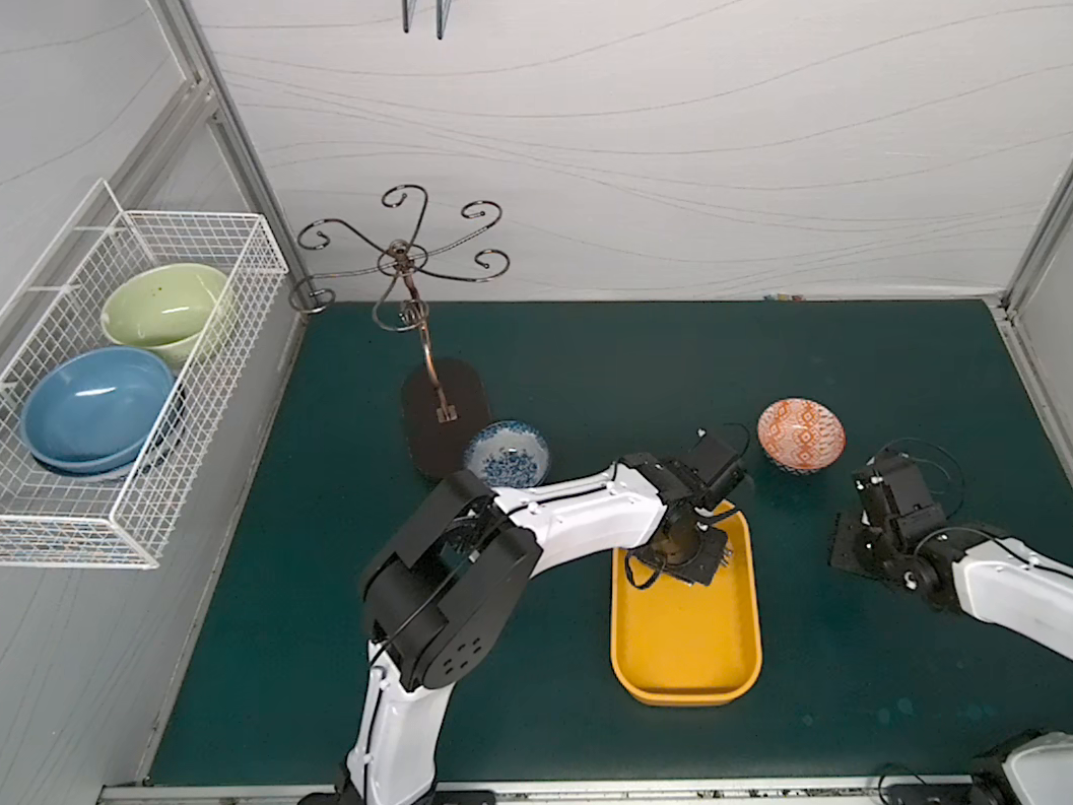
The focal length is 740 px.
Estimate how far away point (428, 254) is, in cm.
84.6
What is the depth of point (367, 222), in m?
0.87
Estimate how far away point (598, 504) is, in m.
0.61
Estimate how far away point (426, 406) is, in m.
1.07
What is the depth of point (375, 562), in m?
0.53
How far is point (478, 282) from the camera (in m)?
0.80
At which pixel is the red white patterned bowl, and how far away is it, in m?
(801, 433), 1.058 m
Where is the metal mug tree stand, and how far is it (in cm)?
(405, 262), 83.9 cm
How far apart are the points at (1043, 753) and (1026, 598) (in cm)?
16.6
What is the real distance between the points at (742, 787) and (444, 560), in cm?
46.2
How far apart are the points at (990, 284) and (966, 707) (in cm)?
73.0
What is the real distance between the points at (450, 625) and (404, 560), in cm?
5.9
